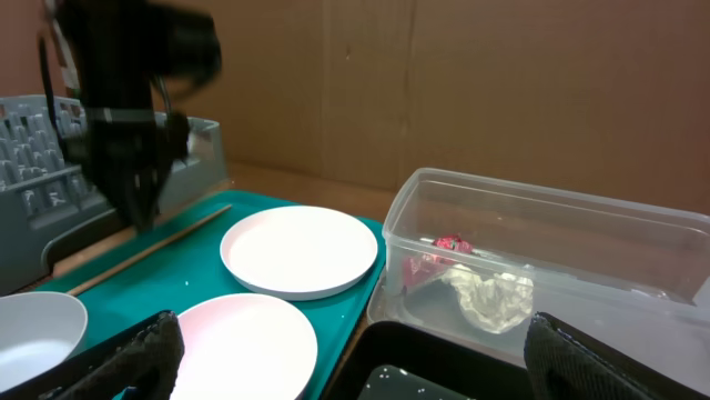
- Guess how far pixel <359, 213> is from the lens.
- Its depth is about 0.563 meters.
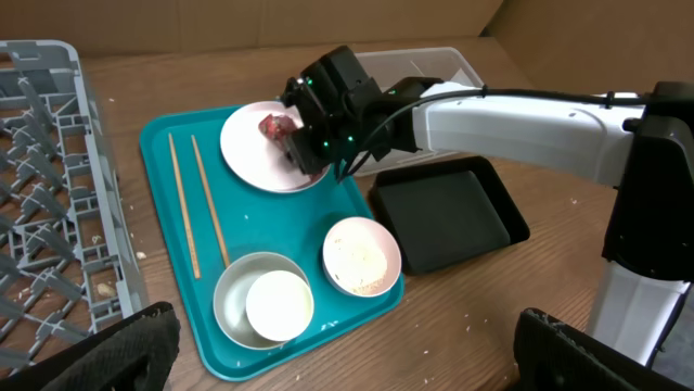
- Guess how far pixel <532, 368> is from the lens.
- Its depth is about 0.087 meters.
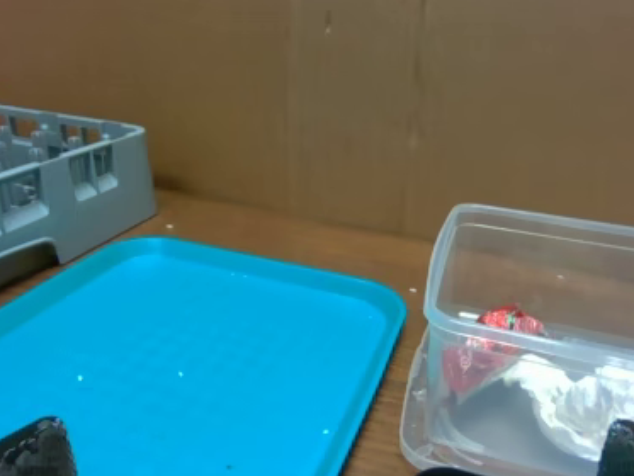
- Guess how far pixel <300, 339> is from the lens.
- Its depth is about 0.440 meters.
